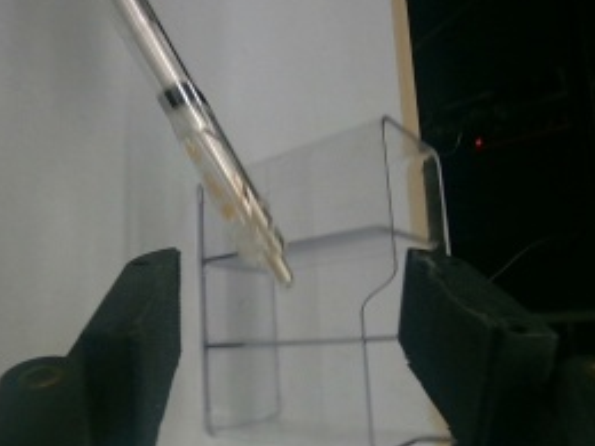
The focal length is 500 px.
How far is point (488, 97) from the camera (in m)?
1.406
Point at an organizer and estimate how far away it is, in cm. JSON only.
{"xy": [312, 387], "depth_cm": 20.1}
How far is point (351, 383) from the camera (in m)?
0.188
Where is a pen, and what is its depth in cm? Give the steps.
Position in the image: (241, 209)
Edges: (181, 141), (217, 120)
Apparent size = √((217 − 181)² + (141 − 120)²) = 42 px
Real size ≈ 1.1 cm
Distance = focal length × real size / apparent size = 500 × 1.1 / 42 = 13.1 cm
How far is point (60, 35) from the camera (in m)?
0.210
